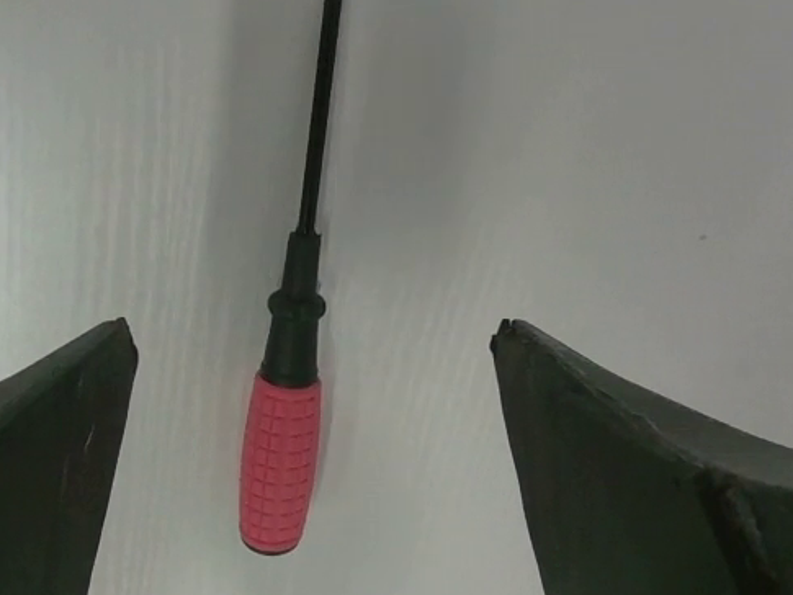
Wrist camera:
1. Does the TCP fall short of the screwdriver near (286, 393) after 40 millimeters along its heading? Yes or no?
No.
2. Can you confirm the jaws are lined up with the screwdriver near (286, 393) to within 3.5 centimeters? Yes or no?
No.
